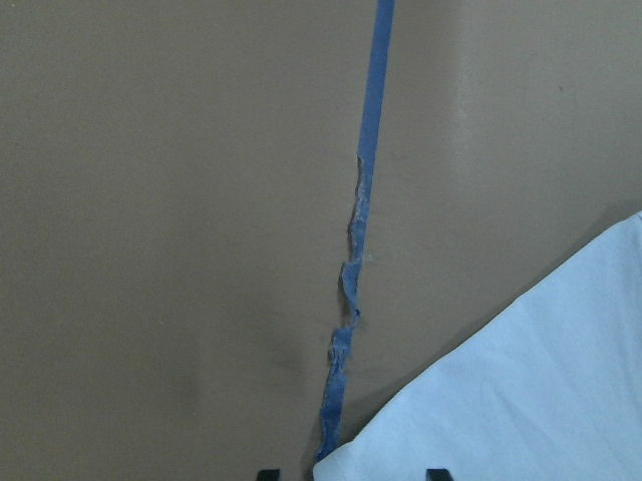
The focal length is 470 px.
<question>what is distance of point (x=173, y=413) to the camera
a. 27cm
b. 38cm
c. 19cm</question>
<answer>c</answer>
<question>what is distance of point (x=231, y=211) to the camera
a. 22cm
b. 42cm</question>
<answer>a</answer>
<question>At what distance from the camera does point (x=550, y=168) appear?
a. 54cm
b. 208cm
c. 106cm
d. 28cm</question>
<answer>d</answer>
